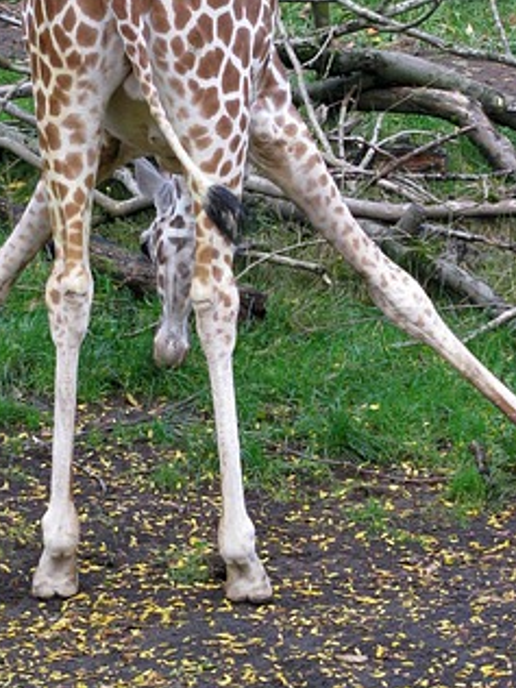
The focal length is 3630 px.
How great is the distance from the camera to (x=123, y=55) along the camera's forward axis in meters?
9.55

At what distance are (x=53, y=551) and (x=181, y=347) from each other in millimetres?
2144

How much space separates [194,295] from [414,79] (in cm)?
563

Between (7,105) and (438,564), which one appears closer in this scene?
(438,564)

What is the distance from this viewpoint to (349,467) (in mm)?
11383

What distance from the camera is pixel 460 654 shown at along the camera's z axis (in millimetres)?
8923

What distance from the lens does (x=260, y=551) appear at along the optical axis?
10.1 metres

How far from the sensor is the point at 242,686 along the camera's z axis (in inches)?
336

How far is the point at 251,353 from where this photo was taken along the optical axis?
12832 mm

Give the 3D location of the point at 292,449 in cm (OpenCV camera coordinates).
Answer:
(11, 34, 1160)

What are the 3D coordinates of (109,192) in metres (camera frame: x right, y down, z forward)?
(-0.62, -0.64, 15.26)

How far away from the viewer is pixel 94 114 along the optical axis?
31.4 ft

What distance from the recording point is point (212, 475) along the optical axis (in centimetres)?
1119

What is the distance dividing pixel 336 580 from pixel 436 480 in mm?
1377

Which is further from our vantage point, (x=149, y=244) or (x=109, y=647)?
(x=149, y=244)

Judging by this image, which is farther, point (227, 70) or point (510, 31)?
point (510, 31)

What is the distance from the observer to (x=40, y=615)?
937 centimetres

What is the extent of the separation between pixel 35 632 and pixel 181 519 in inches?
58.4

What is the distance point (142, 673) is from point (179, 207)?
301cm

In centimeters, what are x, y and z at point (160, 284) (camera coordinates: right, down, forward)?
(-31, -19, 1153)

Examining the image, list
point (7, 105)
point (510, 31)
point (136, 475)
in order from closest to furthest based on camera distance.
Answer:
point (136, 475) → point (7, 105) → point (510, 31)

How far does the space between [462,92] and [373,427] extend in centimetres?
358

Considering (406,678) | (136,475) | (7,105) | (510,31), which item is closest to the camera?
(406,678)
